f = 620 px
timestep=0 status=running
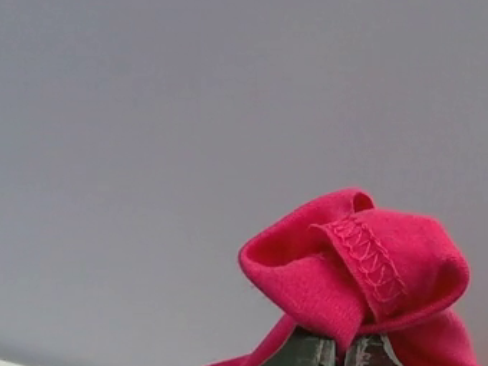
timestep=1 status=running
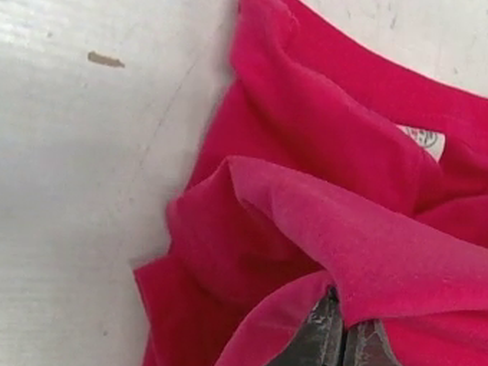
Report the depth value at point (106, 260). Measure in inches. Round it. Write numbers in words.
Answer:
ten inches
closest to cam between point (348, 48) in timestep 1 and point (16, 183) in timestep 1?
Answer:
point (16, 183) in timestep 1
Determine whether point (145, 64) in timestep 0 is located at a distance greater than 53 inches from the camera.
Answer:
no
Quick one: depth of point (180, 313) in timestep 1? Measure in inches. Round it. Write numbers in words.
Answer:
ten inches
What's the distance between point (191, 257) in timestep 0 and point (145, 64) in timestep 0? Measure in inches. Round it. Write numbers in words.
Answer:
ten inches
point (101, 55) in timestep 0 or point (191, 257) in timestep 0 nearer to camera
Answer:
point (101, 55) in timestep 0
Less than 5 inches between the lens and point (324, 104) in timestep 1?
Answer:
no
